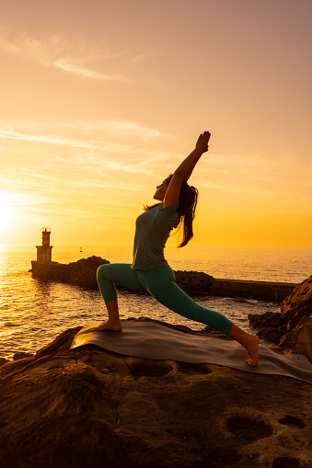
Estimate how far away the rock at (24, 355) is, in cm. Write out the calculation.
Edge pixels: (12, 359), (32, 354)
True span ≈ 38.1 cm
Apparent span = sqrt((32 - 12)^2 + (359 - 354)^2) = 21 px
Focal length ≈ 350 px
Depth = focal length * true span / apparent span = 350 * 38.1 / 21 = 635.0 cm
